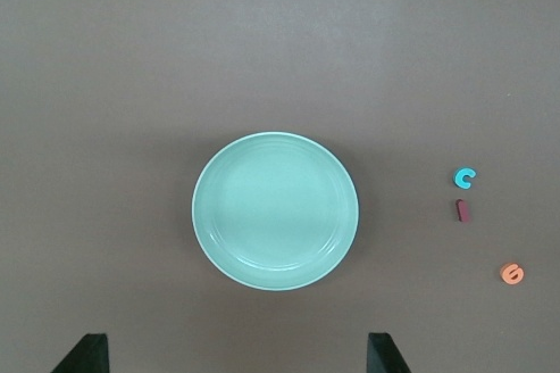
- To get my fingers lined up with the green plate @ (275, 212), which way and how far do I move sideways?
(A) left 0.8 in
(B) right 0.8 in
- B
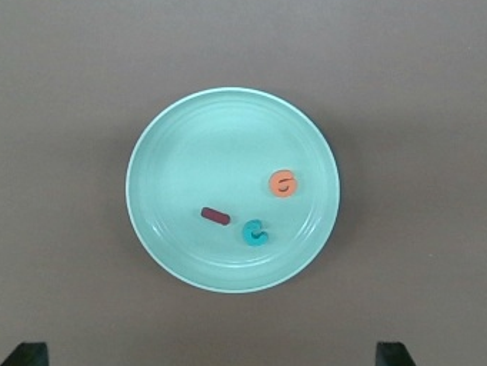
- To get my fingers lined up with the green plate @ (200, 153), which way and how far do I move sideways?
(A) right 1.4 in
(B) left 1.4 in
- B
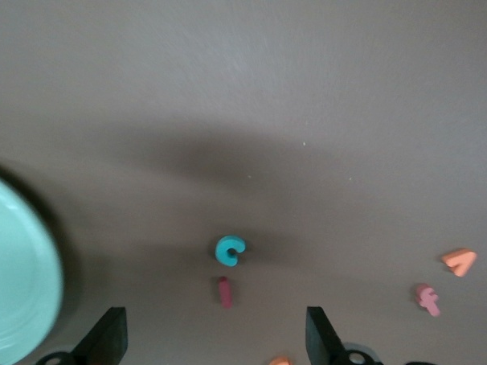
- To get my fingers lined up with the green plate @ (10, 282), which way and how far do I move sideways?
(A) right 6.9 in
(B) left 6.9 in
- B
